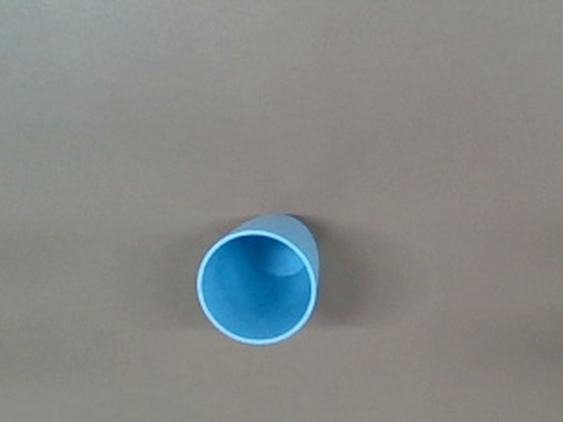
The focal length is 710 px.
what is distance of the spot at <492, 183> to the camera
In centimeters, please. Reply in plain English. Relative to the camera, the spot at <492, 183> sits at a depth of 53.5 cm.
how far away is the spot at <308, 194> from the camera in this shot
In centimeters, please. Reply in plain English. Looking through the camera, the spot at <308, 194> is about 55.9 cm away.
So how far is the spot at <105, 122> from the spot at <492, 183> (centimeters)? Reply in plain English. The Euclidean distance from the spot at <105, 122> to the spot at <492, 183> measures 30.3 cm.
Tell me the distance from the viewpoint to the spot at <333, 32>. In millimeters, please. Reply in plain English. From the lens, the spot at <333, 32> is about 530 mm away.
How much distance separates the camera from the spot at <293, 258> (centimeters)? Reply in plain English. The depth of the spot at <293, 258> is 56.7 cm.
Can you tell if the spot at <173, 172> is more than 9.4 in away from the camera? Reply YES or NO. YES.
